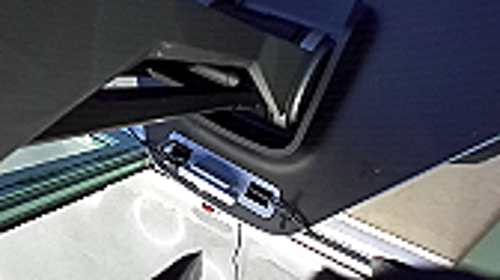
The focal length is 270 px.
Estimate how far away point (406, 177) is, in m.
0.325
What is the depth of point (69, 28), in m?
0.100
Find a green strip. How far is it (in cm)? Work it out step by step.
Pixel: (66, 186)
Opposite edges: (61, 160), (77, 199)
Size in the image = √((77 - 61)² + (199 - 160)²) = 42 px
Real size ≈ 11.7 cm
Distance = focal length × real size / size in the image = 270 × 11.7 / 42 = 75.2 cm
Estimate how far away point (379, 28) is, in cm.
31.3
